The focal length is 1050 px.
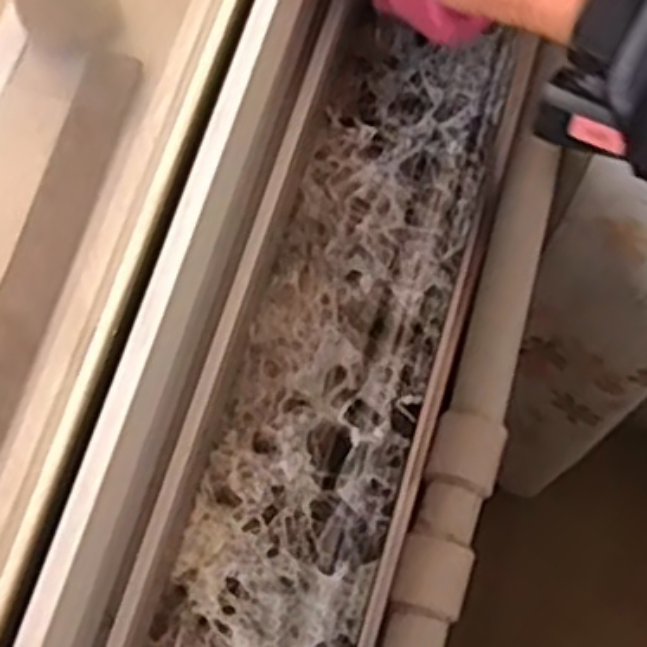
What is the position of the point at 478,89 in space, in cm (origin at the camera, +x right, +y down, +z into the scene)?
(8.3, -12.6, 56.2)

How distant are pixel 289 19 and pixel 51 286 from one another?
0.181 m

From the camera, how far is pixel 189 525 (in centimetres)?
47.6

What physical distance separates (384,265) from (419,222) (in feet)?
0.099

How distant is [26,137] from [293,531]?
0.258 meters

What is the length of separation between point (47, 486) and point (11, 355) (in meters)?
0.123

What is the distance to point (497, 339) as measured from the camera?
0.615 m

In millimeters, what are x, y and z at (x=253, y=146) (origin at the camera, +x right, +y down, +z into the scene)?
(-33, -83, 495)

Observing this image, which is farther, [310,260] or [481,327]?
[481,327]

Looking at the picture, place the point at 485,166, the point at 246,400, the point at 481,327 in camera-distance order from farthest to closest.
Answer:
the point at 481,327
the point at 485,166
the point at 246,400

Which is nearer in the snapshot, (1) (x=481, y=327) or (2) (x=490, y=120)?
(2) (x=490, y=120)

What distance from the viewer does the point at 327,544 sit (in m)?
0.477

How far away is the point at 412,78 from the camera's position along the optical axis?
1.843 ft

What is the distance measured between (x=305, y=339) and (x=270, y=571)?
111 millimetres

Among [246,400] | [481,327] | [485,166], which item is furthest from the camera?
[481,327]

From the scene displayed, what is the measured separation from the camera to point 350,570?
0.474m

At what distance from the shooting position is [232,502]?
1.575 ft

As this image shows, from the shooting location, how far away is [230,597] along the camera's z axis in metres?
0.466

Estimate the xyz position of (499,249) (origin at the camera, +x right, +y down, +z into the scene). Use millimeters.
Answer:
(103, -43, 610)

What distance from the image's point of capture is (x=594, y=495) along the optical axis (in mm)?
1329

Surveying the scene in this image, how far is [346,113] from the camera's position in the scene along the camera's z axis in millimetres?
553

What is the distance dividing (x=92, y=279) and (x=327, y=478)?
0.502 ft

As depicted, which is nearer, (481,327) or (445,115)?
(445,115)
